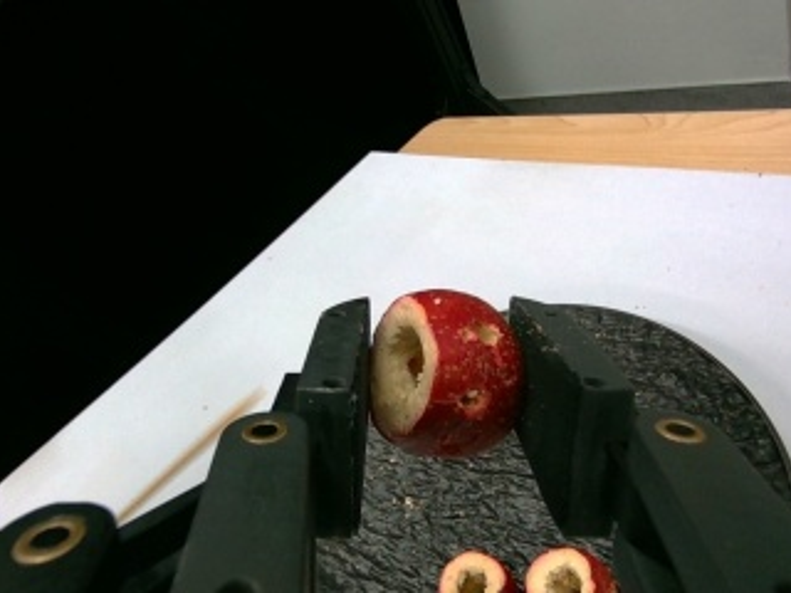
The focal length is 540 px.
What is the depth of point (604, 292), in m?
0.30
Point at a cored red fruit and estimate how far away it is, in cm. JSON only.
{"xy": [453, 371], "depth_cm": 8.4}
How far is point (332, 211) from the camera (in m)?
0.54
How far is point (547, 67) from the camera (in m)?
1.06
